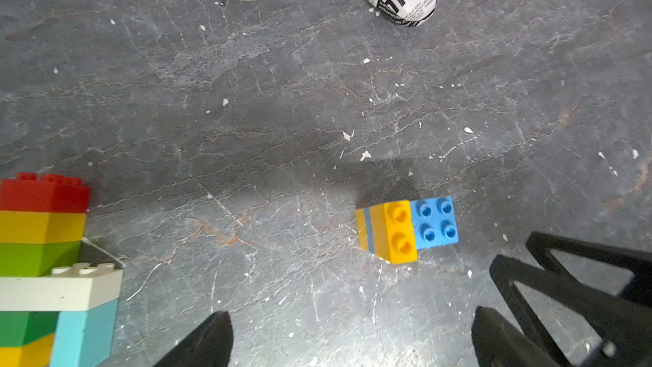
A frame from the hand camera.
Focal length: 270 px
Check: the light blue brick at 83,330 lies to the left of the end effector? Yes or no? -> yes
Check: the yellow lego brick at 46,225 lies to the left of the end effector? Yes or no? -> yes
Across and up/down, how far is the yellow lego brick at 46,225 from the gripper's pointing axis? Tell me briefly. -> Shift 20.1 cm left and 2.0 cm down.
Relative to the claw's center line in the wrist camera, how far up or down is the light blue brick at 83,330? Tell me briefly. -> Moving 7.4 cm down aligns it.
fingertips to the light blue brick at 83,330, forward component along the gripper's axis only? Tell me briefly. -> Still 5.1 cm.
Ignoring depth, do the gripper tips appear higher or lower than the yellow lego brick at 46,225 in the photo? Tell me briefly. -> In the photo, the gripper tips appear lower than the yellow lego brick at 46,225.
